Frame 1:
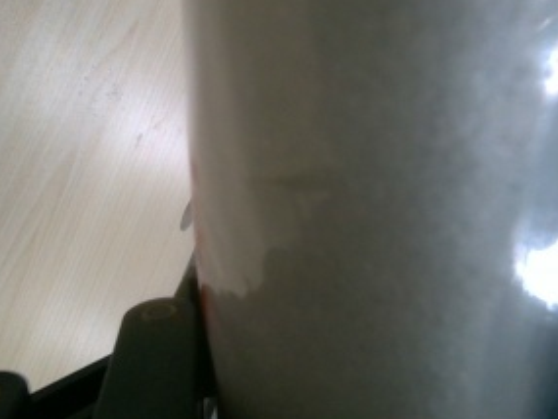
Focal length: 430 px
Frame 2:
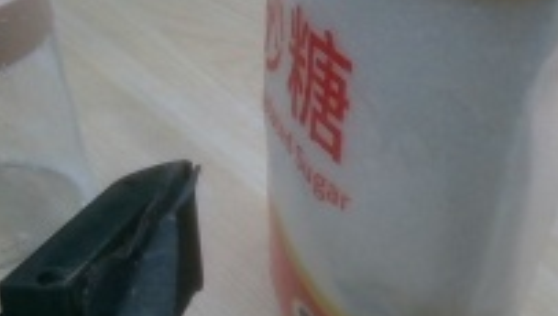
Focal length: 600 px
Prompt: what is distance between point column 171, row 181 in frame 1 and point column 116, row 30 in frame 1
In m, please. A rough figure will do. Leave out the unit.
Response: 0.19

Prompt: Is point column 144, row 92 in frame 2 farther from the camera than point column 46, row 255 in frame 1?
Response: Yep.

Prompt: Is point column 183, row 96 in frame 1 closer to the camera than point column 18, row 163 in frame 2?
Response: Nope.

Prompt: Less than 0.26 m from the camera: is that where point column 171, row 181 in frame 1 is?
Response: Nope.

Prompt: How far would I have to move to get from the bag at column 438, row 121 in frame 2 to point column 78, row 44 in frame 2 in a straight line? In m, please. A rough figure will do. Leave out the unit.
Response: 0.31

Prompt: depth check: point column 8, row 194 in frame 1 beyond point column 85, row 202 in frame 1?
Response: Nope.

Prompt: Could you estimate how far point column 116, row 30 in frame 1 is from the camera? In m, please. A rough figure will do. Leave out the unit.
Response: 0.24

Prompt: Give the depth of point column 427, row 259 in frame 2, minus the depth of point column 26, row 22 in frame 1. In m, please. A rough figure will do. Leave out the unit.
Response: -0.08

